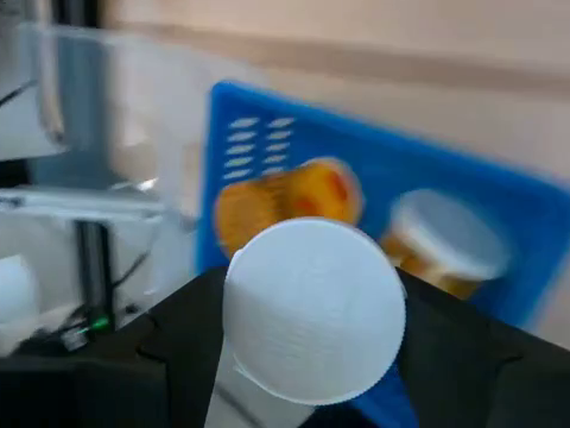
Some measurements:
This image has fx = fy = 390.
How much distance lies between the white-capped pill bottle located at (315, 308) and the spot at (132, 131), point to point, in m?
0.311 m

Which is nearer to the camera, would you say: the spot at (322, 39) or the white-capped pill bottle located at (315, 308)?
the white-capped pill bottle located at (315, 308)

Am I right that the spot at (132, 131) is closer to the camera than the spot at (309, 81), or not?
no

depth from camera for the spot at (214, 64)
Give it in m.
0.257 m

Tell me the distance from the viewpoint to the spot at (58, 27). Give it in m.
0.335 m

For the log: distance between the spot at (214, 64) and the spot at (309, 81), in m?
0.081 m

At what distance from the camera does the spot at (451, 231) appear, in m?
0.148 m

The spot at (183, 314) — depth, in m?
0.072 m

